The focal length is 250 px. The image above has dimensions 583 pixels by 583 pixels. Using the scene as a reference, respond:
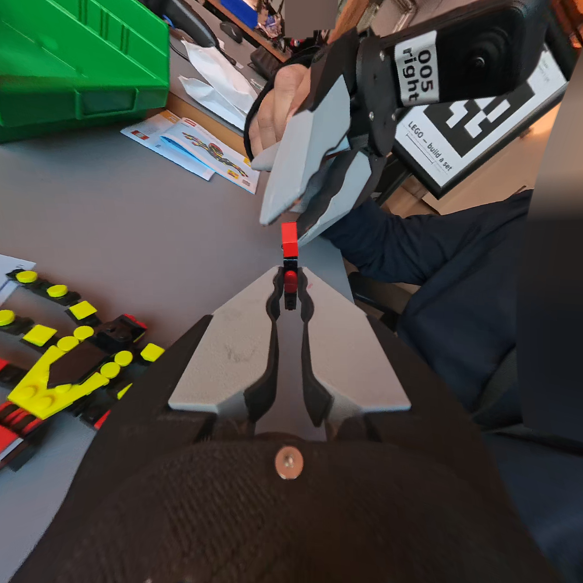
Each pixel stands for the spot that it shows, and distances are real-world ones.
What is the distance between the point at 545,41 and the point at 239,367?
2.584 feet

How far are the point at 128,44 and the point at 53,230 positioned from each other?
0.879ft

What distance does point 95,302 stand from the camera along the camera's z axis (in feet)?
0.52

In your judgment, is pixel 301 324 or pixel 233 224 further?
pixel 233 224

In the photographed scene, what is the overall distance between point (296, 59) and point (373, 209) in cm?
22.0

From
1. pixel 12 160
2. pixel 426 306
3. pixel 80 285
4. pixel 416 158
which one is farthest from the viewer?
pixel 416 158

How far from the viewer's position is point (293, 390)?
19.7 cm

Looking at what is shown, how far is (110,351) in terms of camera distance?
0.13 meters

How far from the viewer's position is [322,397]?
0.228ft

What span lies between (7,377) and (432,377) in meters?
0.17

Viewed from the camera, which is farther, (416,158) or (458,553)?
(416,158)

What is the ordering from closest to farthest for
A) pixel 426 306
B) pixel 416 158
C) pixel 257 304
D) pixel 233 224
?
pixel 257 304, pixel 233 224, pixel 426 306, pixel 416 158

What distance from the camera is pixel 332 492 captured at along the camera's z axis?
0.150 ft

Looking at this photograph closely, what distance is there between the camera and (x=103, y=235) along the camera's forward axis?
0.625 ft

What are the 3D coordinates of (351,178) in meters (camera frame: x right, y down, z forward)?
(0.041, -0.077, 0.168)

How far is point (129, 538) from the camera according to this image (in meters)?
0.04

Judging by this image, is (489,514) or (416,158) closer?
(489,514)

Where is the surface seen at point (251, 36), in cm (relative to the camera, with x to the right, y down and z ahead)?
(-33.0, -214.2, 206.3)

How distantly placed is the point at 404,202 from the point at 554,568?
4855 millimetres

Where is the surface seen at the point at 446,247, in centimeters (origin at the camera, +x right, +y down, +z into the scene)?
(22.4, -6.4, 35.5)

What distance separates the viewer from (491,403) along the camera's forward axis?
243 millimetres

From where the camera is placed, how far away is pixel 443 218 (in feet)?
1.21

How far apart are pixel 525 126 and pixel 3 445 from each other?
2.848 feet
